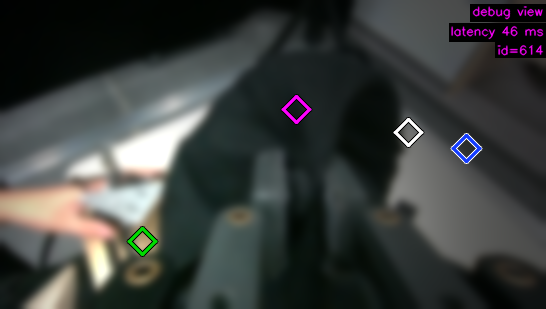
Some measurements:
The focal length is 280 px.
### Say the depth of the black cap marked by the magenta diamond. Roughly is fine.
~11 centimetres

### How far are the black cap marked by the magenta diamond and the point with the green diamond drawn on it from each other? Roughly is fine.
~40 centimetres

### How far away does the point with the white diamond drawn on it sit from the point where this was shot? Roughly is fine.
~55 centimetres

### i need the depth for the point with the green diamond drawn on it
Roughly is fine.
~42 centimetres

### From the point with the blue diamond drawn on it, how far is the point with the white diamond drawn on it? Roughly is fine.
~94 centimetres

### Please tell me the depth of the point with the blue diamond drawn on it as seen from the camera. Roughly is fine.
~126 centimetres

